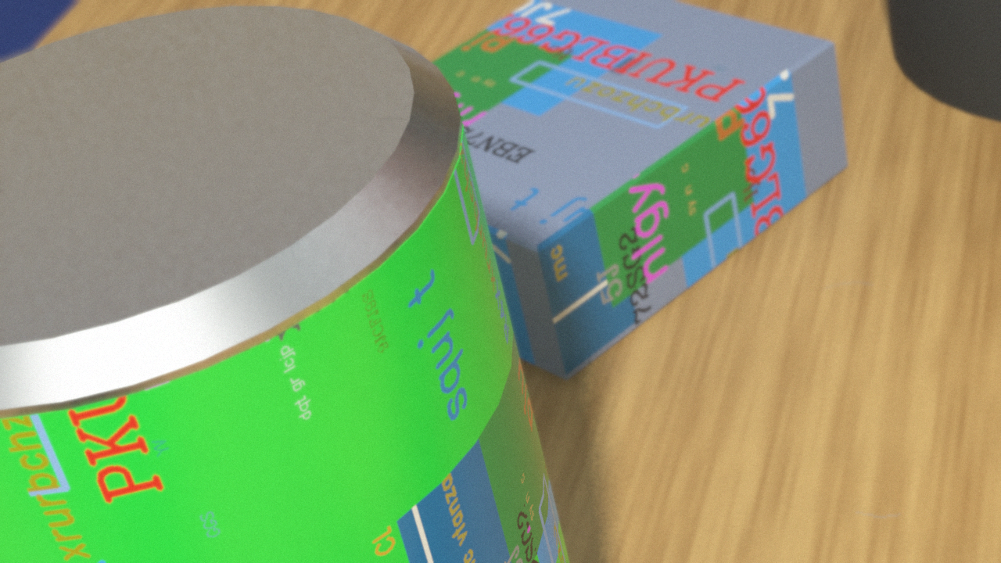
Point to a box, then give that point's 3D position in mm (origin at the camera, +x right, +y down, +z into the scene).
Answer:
(633, 155), at (24, -23, 326)

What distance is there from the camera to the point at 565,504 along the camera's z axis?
0.30m

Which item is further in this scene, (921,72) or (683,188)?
(921,72)

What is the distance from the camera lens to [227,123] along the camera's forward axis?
0.19m

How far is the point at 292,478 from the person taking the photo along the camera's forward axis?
6.73 inches

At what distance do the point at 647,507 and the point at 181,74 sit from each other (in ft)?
0.41

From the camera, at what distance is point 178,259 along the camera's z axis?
16.8 centimetres

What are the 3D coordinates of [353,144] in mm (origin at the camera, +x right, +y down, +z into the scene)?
(-15, -14, 180)

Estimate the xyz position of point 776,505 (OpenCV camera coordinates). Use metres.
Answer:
(0.043, 0.035, 0.287)

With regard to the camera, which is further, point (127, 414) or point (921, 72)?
point (921, 72)

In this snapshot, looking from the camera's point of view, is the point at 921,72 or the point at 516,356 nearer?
the point at 516,356

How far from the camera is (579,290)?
1.044 ft

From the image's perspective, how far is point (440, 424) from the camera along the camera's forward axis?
18.2 centimetres

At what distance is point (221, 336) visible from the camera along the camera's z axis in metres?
0.16

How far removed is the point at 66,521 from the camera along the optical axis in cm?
16.8

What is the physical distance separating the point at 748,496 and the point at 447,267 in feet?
0.41

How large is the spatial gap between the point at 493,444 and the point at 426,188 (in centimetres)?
3.1
